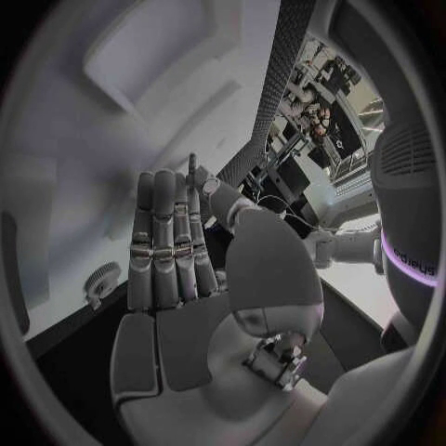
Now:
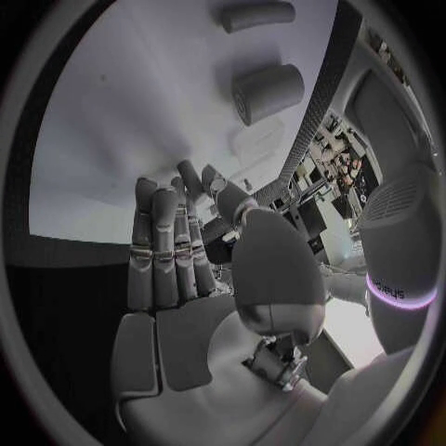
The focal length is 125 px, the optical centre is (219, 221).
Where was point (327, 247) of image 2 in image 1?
[312, 201]
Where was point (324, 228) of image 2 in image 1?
[308, 183]
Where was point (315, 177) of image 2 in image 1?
[289, 134]
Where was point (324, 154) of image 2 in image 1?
[293, 109]
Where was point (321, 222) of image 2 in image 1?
[303, 179]
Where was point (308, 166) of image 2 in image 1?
[279, 124]
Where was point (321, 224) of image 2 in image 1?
[303, 180]
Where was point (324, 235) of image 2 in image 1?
[308, 190]
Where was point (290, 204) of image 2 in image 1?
[268, 169]
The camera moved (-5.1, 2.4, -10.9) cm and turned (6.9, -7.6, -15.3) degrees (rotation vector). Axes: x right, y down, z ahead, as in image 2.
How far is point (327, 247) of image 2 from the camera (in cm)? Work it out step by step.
In image 1: (312, 201)
Lens distortion: too large to triangulate
Estimated depth ≈ 265.3 cm
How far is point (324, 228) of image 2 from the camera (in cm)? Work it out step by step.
In image 1: (308, 183)
Lens distortion: too large to triangulate
Estimated depth ≈ 100.5 cm
